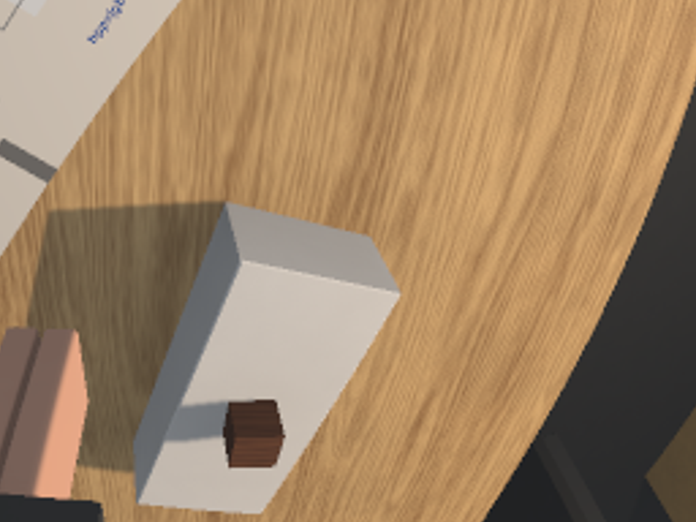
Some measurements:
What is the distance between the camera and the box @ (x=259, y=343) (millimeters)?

247 millimetres.

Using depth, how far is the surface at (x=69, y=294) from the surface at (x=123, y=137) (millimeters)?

79 millimetres.

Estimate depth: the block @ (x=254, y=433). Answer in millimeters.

250 millimetres.

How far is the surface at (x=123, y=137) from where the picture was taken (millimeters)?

225 millimetres.

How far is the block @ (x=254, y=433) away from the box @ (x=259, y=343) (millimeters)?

37 millimetres.

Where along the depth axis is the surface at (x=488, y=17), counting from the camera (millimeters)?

239 millimetres.

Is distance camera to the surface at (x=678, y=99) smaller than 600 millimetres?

Yep.

